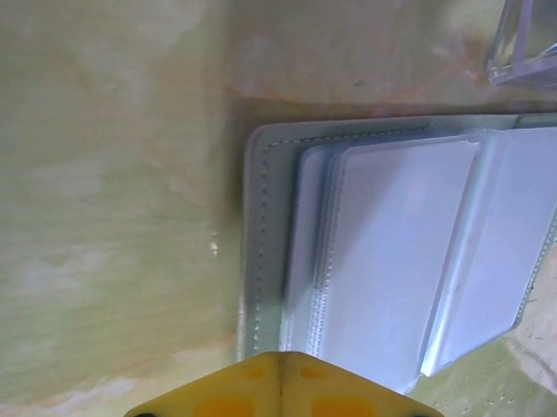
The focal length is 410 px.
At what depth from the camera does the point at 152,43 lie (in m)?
0.069

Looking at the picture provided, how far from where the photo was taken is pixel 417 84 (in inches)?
4.29

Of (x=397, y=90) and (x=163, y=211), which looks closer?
(x=163, y=211)

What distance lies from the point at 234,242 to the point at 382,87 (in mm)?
53

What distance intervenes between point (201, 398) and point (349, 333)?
5.5cm

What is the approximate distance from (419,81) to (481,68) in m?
0.028

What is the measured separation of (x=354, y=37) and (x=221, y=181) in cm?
4.4

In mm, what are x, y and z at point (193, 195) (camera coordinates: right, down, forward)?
(-17, -3, 83)

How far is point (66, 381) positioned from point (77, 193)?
0.040 m

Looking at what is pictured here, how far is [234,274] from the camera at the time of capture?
0.315 feet

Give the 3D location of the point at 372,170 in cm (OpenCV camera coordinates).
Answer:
(2.2, -0.9, 9.5)

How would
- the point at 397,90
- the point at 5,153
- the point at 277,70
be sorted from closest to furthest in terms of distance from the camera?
1. the point at 5,153
2. the point at 277,70
3. the point at 397,90

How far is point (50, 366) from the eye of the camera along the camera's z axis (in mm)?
78

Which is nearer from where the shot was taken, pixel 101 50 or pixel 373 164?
pixel 101 50

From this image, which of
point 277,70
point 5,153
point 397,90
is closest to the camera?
point 5,153

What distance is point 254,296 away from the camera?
97 mm

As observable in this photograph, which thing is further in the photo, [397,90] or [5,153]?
[397,90]

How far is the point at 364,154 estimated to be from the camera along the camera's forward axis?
9.2 cm

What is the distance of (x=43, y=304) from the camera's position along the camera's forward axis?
73 mm

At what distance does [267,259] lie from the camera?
93 millimetres

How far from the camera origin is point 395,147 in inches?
3.84

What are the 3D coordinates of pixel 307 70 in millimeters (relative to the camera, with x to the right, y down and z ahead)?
(6, -30, 88)

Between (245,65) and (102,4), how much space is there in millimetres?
27
